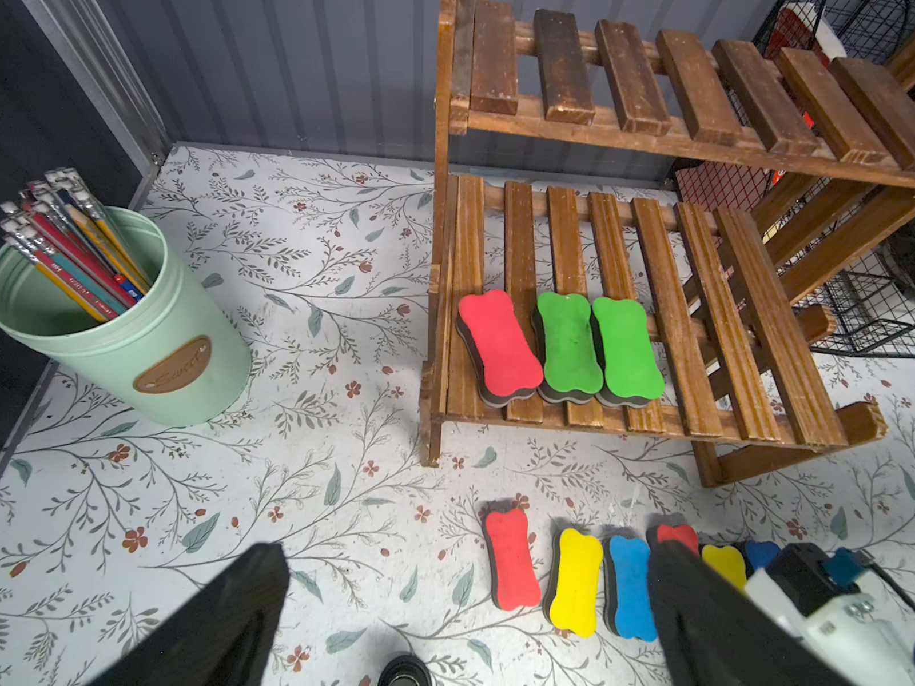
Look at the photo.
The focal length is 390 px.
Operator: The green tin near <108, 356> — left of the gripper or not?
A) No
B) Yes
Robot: B)
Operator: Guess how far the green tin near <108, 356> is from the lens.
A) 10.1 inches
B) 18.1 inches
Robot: A)
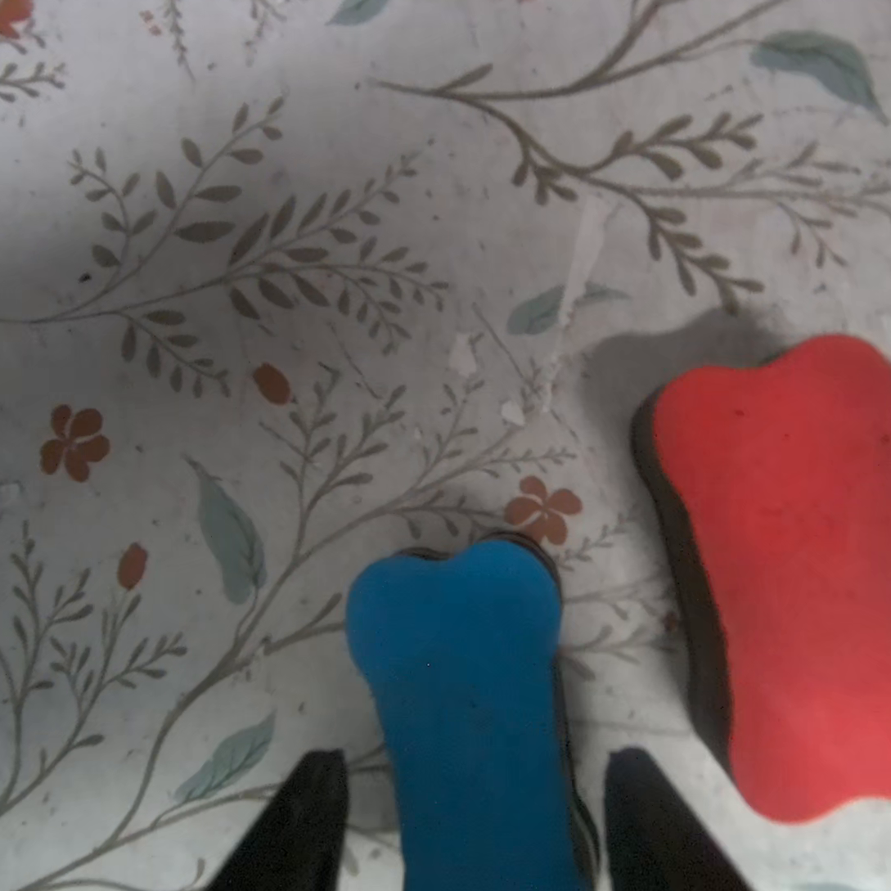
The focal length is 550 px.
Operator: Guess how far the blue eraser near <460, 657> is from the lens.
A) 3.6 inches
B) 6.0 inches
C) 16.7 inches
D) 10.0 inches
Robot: A)
